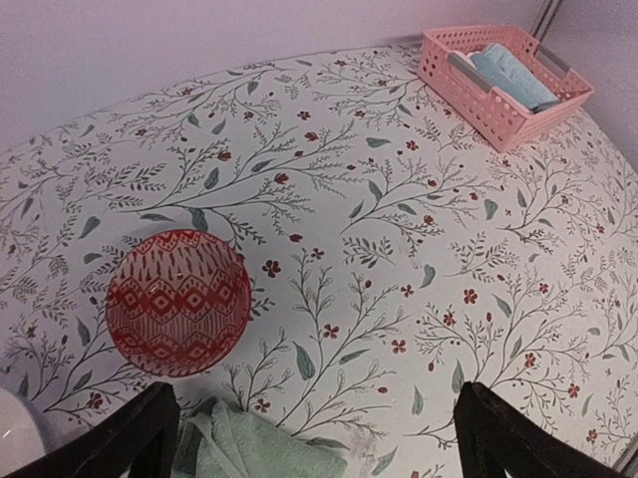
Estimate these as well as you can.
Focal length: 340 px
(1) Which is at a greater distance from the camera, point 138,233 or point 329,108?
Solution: Point 329,108.
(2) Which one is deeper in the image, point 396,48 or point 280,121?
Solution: Point 396,48.
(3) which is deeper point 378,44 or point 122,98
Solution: Point 378,44.
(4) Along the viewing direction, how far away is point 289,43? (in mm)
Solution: 462 mm.
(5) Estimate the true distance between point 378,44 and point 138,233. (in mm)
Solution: 488 mm.
